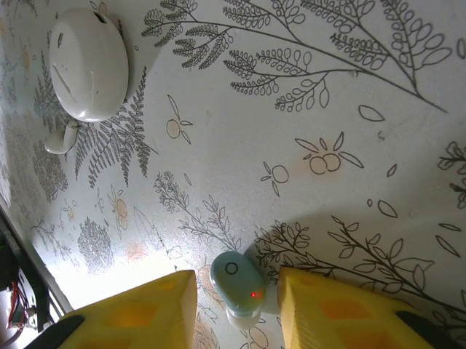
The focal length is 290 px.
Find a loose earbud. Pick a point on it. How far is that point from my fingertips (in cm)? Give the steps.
Where the fingertips would meet: at (238, 282), depth ≈ 9.3 cm
Loose earbud: at (238, 280), depth ≈ 9.4 cm
Forward = object depth - fingertip depth = 9.4 - 9.3 = 0.1 cm
Right of the fingertips ≈ 0.0 cm
Down from the fingertips ≈ 0.0 cm
Straight-line distance = √(forward² + right² + down²) = √(0.1² + 0.0² + 0.0²) = 0.1 cm
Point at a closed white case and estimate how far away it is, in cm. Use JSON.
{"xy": [89, 62], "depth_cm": 11.6}
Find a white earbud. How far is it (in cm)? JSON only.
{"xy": [60, 138], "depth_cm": 18.2}
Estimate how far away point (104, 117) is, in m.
0.13
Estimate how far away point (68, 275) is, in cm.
24.3
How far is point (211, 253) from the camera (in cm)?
11.5
